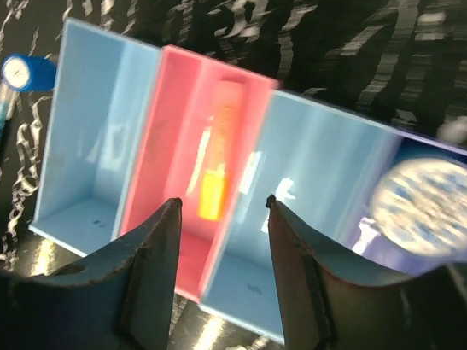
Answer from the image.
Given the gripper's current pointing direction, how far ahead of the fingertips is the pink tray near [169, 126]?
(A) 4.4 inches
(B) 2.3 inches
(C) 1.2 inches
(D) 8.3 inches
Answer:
A
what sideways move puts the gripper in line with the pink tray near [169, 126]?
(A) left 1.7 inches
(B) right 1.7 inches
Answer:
A
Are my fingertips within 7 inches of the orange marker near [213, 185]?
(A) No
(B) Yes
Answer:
B
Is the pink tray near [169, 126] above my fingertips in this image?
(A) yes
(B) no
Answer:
A
